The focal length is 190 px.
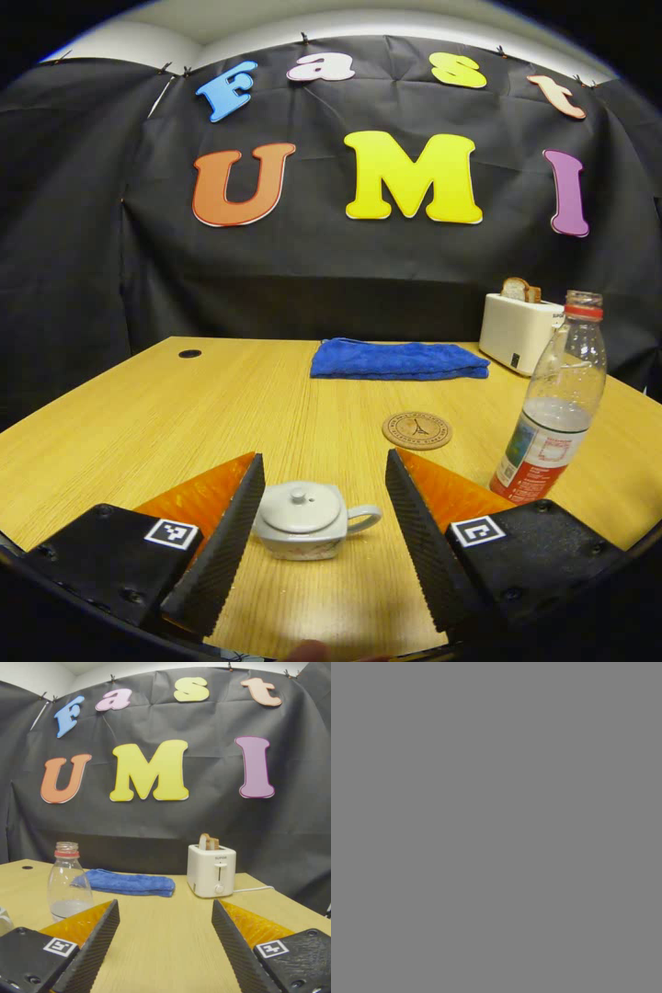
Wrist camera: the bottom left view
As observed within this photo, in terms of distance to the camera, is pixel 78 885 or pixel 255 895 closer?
pixel 78 885

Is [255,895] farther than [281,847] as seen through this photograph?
No

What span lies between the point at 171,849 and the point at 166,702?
2.736 ft

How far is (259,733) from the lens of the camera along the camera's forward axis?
63.9 cm

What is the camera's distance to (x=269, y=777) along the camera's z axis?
2.062 ft

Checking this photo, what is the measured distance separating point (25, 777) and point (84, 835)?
0.656m

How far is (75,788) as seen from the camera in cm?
81.0

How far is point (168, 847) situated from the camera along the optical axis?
733 millimetres

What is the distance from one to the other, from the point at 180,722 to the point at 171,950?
0.945 metres

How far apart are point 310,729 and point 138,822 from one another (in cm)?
97.0

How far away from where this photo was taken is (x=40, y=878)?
57.8 centimetres

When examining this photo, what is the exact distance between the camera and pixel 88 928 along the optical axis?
0.313 feet

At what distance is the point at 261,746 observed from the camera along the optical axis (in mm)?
634

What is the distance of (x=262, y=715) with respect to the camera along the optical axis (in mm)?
639

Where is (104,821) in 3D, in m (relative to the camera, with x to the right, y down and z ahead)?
(-0.264, -0.026, 0.769)

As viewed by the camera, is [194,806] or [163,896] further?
[194,806]

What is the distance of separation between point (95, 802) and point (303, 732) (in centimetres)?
104.5

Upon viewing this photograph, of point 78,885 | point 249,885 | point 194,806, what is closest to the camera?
point 78,885

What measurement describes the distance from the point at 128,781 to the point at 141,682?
80.9 cm

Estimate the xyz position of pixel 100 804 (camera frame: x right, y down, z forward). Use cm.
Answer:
(-28.3, -11.3, 77.8)

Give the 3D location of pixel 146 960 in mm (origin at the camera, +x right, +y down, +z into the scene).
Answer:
(-33, 256, 236)

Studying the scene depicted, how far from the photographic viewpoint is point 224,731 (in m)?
0.695

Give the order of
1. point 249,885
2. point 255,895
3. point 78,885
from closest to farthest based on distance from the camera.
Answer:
point 78,885 → point 255,895 → point 249,885
